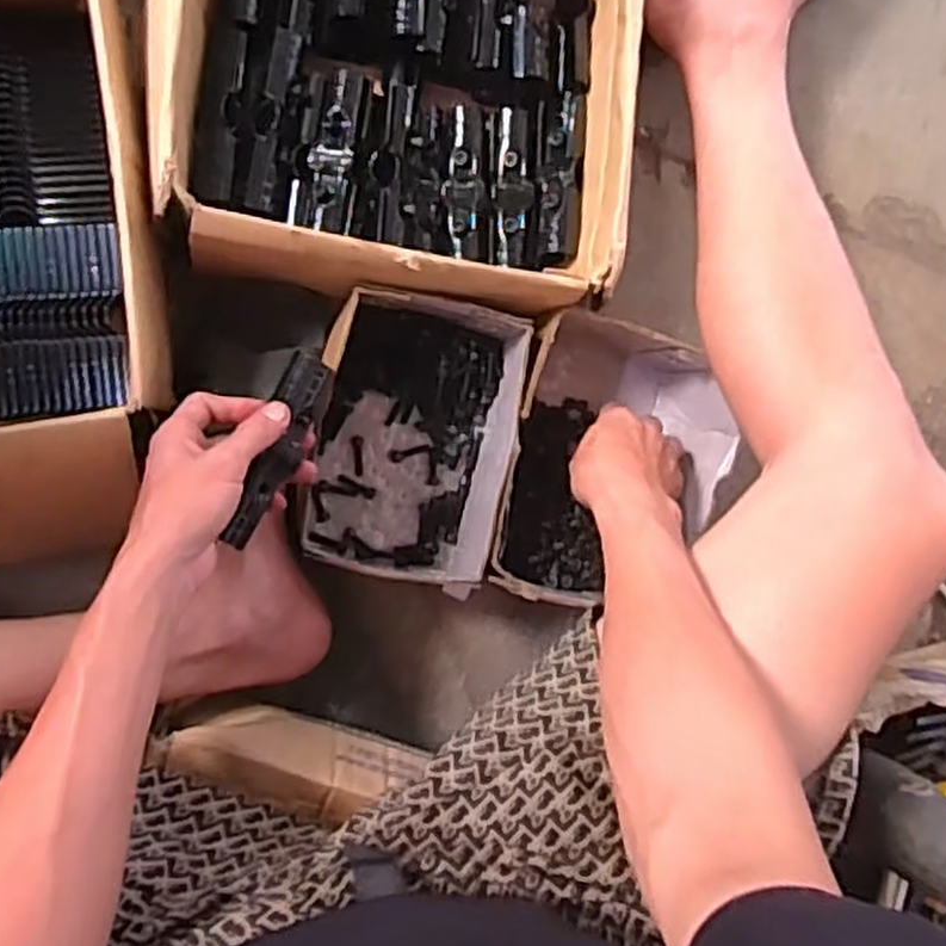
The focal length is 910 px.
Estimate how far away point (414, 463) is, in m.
0.641
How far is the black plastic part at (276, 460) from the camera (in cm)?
58.0
